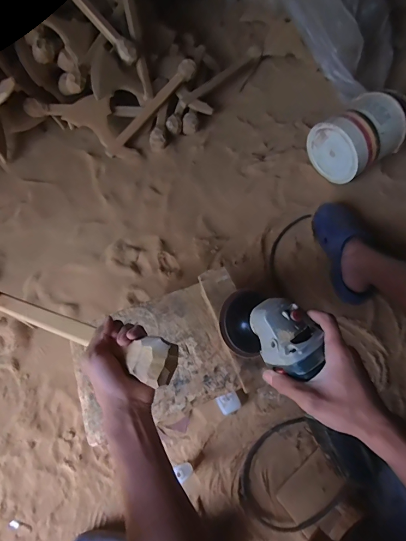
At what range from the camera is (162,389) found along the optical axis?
57.1cm

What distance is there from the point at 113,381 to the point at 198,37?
1263mm

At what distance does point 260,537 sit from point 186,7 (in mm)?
1525

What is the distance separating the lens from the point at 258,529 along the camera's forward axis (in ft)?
2.014

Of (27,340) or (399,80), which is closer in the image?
(27,340)

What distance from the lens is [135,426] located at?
0.377m

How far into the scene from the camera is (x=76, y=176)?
0.956m

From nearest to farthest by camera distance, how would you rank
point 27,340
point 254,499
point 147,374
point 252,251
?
1. point 147,374
2. point 254,499
3. point 27,340
4. point 252,251

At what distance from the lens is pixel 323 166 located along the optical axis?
960mm

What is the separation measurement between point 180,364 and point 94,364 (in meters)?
0.223

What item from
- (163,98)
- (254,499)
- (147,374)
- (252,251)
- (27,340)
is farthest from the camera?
(163,98)

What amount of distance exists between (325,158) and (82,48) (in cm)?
73.4

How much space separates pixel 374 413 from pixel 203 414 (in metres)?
0.408

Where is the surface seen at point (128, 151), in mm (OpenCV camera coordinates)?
(-219, -351, 984)

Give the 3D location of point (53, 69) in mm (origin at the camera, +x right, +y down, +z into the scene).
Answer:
(-417, -560, 931)

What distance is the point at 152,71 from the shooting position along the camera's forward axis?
98.5 cm

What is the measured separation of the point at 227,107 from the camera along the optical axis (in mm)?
1058

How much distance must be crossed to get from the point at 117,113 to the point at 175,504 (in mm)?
990

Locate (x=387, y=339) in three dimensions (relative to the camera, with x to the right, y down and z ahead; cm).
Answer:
(43.3, 16.2, 78.7)

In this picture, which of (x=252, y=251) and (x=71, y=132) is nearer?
(x=252, y=251)

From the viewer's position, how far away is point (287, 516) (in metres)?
0.626

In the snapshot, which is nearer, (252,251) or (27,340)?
(27,340)

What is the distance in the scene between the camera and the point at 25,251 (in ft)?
2.827
